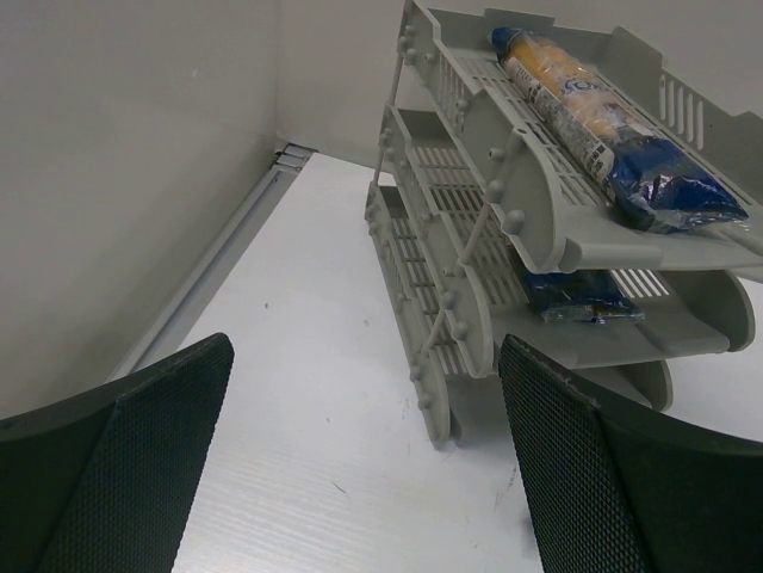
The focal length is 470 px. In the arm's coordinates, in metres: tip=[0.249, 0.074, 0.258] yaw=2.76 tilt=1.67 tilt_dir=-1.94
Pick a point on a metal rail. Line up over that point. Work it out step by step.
Metal rail: at (228, 269)
Going straight down, the gripper lands at: (310, 564)
Offset right in the image: about -0.119 m
Offset up in the image: about 0.280 m
Image right, in the arm's axes = (cos(yaw), sin(yaw)) = (cos(2.76), sin(2.76)) = (-0.928, 0.372)
Image up, in the arm's axes = (-sin(yaw), cos(yaw)) = (-0.372, -0.928)
Move = offset right * image right + offset up * image up = -0.119 * (-0.928, 0.372) + 0.280 * (-0.372, -0.928) = (0.006, -0.304) m
Goal = tip + move = (0.249, 0.074) + (0.006, -0.304) = (0.255, -0.230) m
Distance to move = sqrt(0.006^2 + (-0.304)^2) = 0.304 m
Lined up before the move (within 0.02 m)? 0.304 >= 0.02, so no
